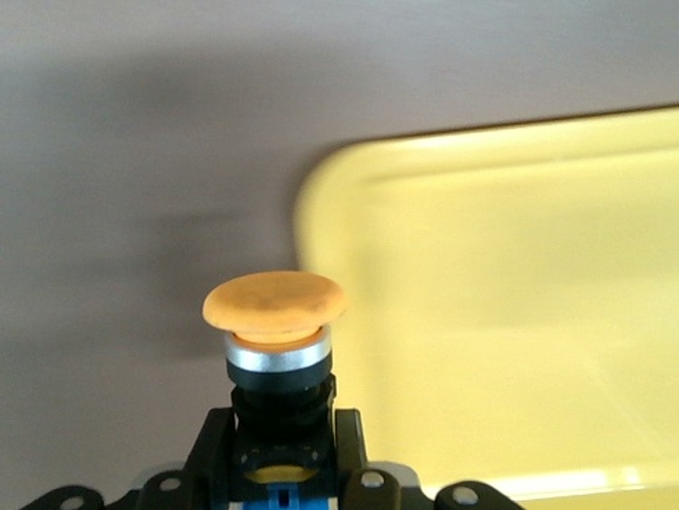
* **d(the surface at (25, 92), the surface at (410, 286)):** 210 millimeters.
* **the yellow tray @ (538, 323) camera range:** 298 millimeters.
* **the surface at (76, 390) vs the surface at (25, 92) nearer:** The surface at (25, 92).
